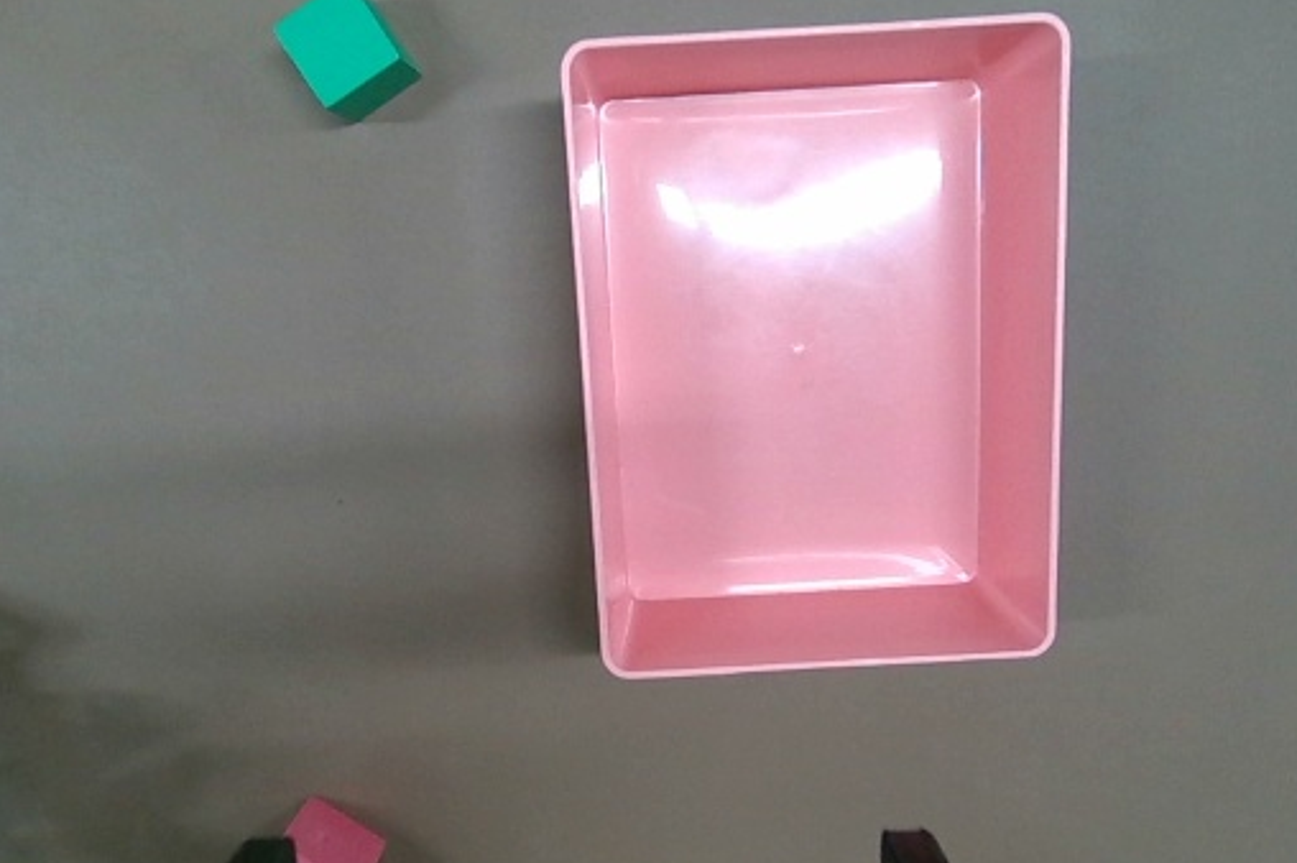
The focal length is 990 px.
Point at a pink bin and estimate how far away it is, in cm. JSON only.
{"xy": [818, 215], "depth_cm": 56.9}
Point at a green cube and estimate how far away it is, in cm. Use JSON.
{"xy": [348, 54], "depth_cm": 50.8}
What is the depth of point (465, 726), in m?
0.641
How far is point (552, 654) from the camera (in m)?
0.630
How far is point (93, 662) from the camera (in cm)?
63.3
